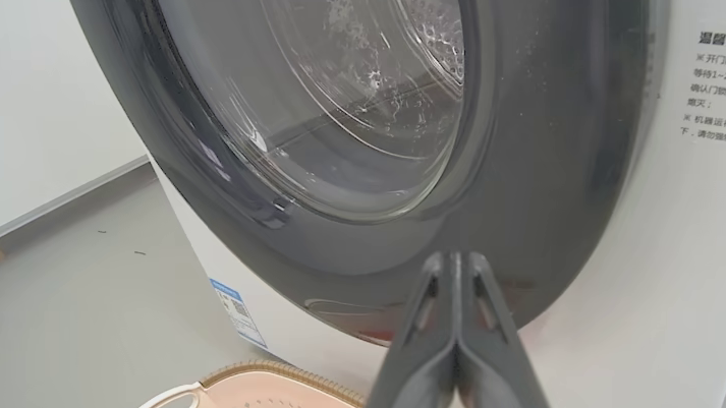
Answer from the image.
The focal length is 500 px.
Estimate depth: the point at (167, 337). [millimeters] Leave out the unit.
801

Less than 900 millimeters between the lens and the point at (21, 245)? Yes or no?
No.

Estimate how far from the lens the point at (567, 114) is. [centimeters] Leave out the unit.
21.2

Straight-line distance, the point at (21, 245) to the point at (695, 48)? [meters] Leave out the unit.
1.375

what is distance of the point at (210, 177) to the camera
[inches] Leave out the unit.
18.4

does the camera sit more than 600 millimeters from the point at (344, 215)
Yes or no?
No.

